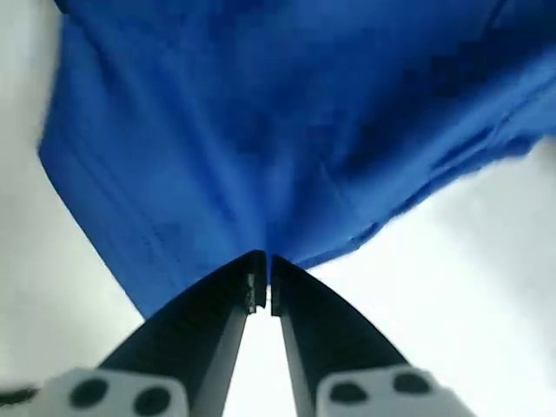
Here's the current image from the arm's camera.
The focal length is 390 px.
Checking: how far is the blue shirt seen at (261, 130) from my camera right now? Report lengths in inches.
Roughly 6.2 inches.
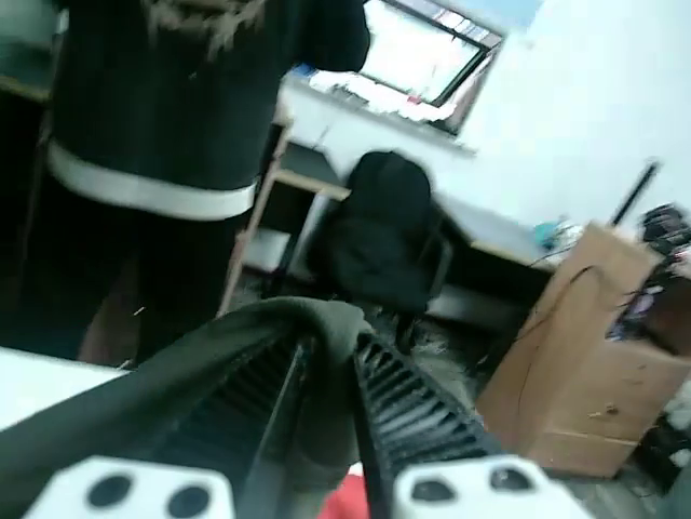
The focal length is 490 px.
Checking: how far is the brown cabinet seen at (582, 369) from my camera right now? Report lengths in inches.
Roughly 62.0 inches.
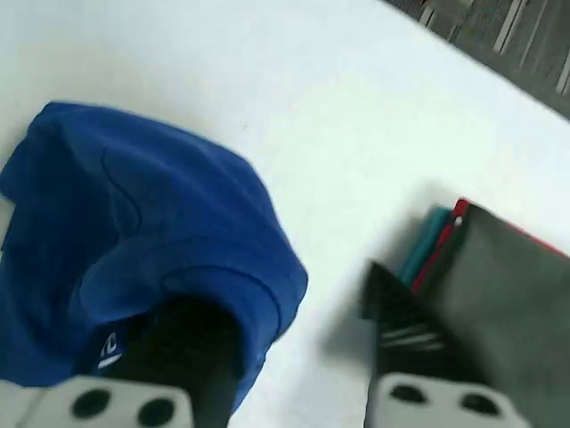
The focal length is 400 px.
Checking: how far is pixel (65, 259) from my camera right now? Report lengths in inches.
Roughly 9.2 inches.
